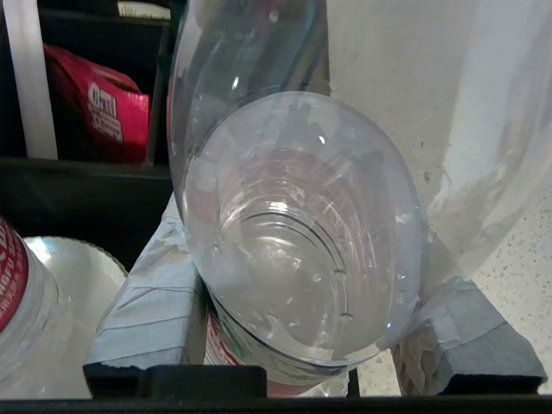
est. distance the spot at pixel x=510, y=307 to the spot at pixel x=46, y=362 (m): 0.258
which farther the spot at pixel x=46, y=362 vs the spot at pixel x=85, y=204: spot at pixel x=85, y=204
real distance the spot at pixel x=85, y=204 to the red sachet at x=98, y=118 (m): 0.045
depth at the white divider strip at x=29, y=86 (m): 0.173
